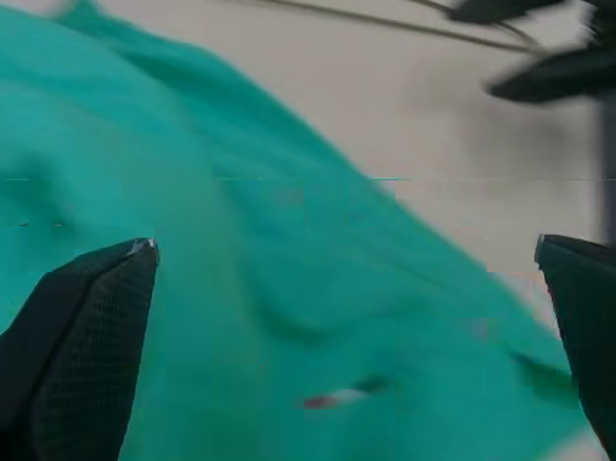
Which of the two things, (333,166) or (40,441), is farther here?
(333,166)

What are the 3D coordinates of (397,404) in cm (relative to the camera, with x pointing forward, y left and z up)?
(18.9, -2.9, -5.7)

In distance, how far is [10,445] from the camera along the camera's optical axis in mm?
58

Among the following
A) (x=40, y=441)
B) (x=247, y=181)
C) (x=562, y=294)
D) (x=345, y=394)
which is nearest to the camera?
(x=40, y=441)

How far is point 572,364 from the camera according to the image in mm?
94

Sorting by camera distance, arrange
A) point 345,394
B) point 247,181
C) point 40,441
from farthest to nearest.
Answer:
point 247,181 > point 345,394 > point 40,441

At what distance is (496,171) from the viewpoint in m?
0.321

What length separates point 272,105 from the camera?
301mm

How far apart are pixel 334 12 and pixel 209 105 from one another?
0.633ft

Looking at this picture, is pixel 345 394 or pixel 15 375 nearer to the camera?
pixel 15 375

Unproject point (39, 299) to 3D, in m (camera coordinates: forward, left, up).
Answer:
(0.073, 0.035, -0.009)

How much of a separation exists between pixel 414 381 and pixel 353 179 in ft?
0.379

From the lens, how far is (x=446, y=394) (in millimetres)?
193

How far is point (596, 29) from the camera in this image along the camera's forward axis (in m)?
0.276

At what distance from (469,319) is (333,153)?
0.374 ft

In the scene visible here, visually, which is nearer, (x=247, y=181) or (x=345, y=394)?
(x=345, y=394)

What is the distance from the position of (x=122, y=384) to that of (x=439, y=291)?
0.164 metres

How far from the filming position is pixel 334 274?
227 millimetres

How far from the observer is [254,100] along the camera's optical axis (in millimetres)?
302

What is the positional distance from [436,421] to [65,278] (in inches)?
5.61

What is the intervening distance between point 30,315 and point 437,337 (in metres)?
0.166

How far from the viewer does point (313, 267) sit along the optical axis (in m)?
0.227

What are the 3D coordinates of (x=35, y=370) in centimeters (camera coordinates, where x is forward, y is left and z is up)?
(6.2, 3.0, -1.5)
